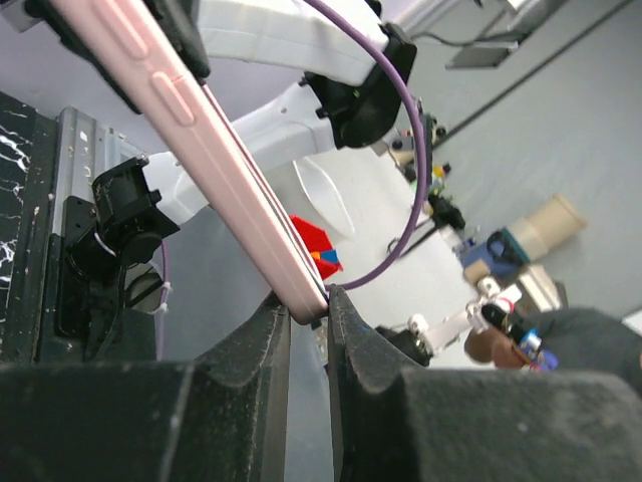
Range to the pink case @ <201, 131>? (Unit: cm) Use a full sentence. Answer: The range from the camera to the pink case @ <201, 131> is 8.8 centimeters.
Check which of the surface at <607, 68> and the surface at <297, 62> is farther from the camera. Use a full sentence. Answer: Between the surface at <607, 68> and the surface at <297, 62>, the more distant from the lens is the surface at <607, 68>.
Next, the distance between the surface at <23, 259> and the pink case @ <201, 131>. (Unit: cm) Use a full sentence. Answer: The distance from the surface at <23, 259> to the pink case @ <201, 131> is 42.8 centimeters.
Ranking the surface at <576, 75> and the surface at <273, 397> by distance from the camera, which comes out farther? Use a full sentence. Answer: In this photo, of the surface at <576, 75> and the surface at <273, 397>, the more distant one is the surface at <576, 75>.
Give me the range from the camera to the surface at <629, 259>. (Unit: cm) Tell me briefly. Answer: The surface at <629, 259> is at a depth of 204.8 centimeters.
